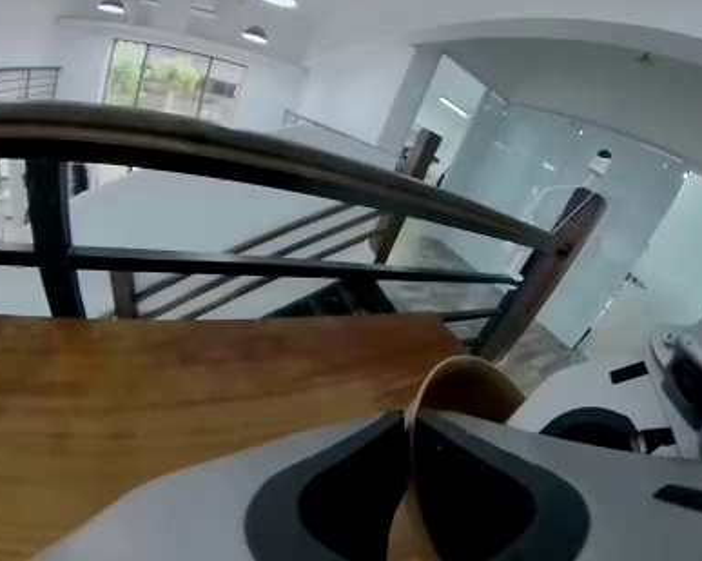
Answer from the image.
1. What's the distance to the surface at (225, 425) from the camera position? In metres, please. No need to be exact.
0.3 m.
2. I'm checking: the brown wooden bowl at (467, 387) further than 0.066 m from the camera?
Yes.
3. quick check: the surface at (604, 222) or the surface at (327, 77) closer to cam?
The surface at (604, 222).
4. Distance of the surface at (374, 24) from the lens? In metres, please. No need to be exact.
2.5 m.
